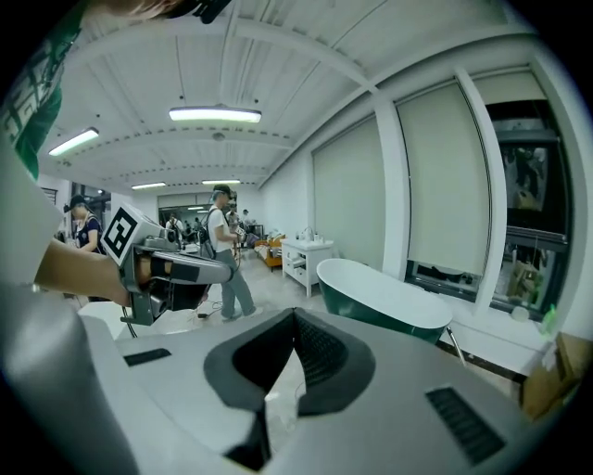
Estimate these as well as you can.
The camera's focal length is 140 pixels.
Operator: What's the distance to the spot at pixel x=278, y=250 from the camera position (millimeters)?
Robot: Looks like 3063 millimeters.
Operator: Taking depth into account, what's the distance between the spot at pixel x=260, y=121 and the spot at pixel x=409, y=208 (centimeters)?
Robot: My estimate is 256.1 centimeters.
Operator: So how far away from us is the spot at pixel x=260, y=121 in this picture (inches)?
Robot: 76.3 inches.
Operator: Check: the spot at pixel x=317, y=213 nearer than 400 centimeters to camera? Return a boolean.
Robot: true
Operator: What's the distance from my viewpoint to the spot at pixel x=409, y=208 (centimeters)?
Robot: Somewhere near 120.4 centimeters.
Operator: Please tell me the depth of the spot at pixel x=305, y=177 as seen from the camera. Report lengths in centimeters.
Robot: That's 266.1 centimeters.
